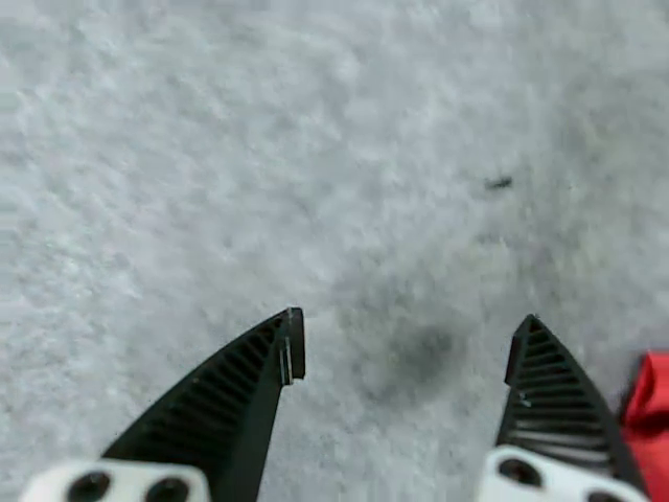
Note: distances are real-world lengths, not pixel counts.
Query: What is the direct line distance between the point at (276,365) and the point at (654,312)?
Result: 12.5 cm
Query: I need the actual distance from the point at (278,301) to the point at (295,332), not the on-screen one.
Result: 3.5 cm
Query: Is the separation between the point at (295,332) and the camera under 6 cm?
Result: no
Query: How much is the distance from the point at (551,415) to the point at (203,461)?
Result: 6.3 cm
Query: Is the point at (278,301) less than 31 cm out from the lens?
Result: yes
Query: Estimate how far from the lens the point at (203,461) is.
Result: 8.1 cm
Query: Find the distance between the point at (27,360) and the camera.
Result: 16.1 cm
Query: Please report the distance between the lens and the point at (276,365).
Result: 11.5 cm
